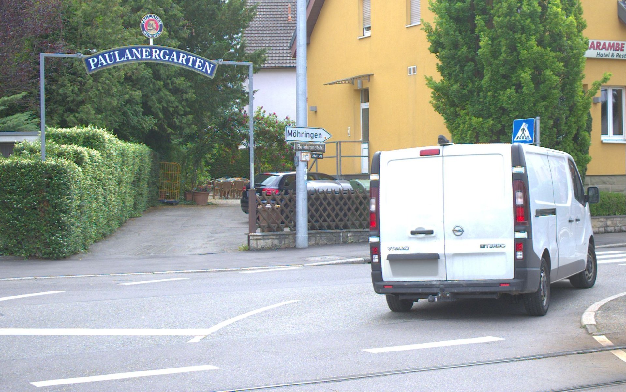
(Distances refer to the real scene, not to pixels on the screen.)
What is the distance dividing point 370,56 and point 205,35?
8131 mm

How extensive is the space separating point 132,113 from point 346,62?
7038mm

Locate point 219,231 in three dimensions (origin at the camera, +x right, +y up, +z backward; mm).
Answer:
(-2374, -1023, -28961)

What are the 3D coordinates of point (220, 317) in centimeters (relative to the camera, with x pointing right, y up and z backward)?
(-106, -146, -1309)

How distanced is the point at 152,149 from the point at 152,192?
1.93 metres

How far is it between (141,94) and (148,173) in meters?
2.49

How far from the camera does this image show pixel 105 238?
25.5 metres

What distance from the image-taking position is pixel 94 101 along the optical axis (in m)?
34.9

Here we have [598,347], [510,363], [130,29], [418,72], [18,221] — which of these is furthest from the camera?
[130,29]

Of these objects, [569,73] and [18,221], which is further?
[569,73]

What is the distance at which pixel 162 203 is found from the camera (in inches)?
1518

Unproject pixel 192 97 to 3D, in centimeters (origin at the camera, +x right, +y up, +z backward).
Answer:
(-432, 343, -4086)

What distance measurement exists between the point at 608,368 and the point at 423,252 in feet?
10.6

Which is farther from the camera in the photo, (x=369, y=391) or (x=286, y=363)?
(x=286, y=363)

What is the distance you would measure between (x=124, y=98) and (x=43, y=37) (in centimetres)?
308

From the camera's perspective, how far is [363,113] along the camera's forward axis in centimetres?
3500

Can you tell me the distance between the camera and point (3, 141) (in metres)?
26.6

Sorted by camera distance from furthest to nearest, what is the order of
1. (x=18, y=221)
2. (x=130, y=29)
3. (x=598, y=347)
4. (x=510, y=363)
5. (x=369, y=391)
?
(x=130, y=29)
(x=18, y=221)
(x=598, y=347)
(x=510, y=363)
(x=369, y=391)

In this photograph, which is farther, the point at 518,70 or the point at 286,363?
the point at 518,70

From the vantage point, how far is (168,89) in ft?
123

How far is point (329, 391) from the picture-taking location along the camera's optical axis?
27.1ft

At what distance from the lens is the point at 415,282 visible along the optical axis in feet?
39.6

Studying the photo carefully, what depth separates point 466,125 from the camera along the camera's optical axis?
28.2m
